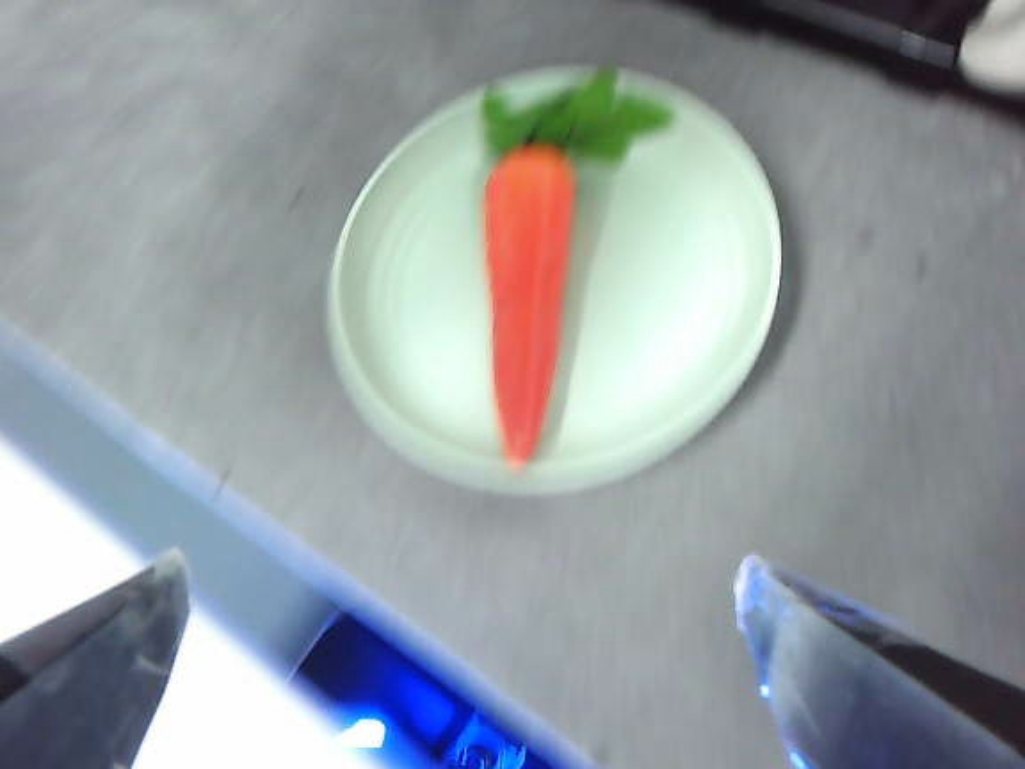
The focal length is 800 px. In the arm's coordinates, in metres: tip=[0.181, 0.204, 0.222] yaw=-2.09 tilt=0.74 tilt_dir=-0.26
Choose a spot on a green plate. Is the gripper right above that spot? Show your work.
Green plate: at (675, 244)
Spot straight below the gripper: (584, 659)
Offset right in the picture ≈ 0.050 m
Offset up in the picture ≈ 0.183 m
Picture right, in the arm's axes = (cos(yaw), sin(yaw)) = (cos(-2.09), sin(-2.09)) = (-0.496, -0.868)
Picture up, in the arm's axes = (-sin(yaw), cos(yaw)) = (0.868, -0.496)
Move = offset right × picture right + offset up × picture up = 0.050 × (-0.496, -0.868) + 0.183 × (0.868, -0.496) = (0.134, -0.134) m
New position = tip + move = (0.181, 0.204) + (0.134, -0.134) = (0.315, 0.070) m
Length of the move = √(0.134² + (-0.134)²) = 0.190 m
Lined up (within 0.02 m)? 0.190 ≥ 0.02, so no
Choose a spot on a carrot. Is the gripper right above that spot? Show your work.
Carrot: at (588, 120)
Spot straight below the gripper: (584, 659)
Offset right in the picture ≈ 0.014 m
Offset up in the picture ≈ 0.245 m
Picture right, in the arm's axes = (cos(yaw), sin(yaw)) = (cos(-2.09), sin(-2.09)) = (-0.496, -0.868)
Picture up, in the arm's axes = (-sin(yaw), cos(yaw)) = (0.868, -0.496)
Move = offset right × picture right + offset up × picture up = 0.014 × (-0.496, -0.868) + 0.245 × (0.868, -0.496) = (0.206, -0.134) m
New position = tip + move = (0.181, 0.204) + (0.206, -0.134) = (0.387, 0.070) m
Length of the move = √(0.206² + (-0.134)²) = 0.246 m
Lined up (within 0.02 m)? 0.246 ≥ 0.02, so no
